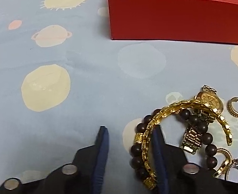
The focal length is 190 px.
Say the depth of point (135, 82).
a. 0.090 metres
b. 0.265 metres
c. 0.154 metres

c. 0.154 metres

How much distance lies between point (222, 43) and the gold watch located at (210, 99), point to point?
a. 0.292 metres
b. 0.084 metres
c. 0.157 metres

b. 0.084 metres

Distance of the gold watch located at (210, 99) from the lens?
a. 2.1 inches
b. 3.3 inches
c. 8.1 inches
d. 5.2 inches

d. 5.2 inches

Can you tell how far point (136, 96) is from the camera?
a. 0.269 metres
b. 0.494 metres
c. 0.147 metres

c. 0.147 metres

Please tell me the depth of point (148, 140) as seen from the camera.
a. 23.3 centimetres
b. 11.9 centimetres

b. 11.9 centimetres

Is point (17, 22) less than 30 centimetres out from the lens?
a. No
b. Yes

b. Yes

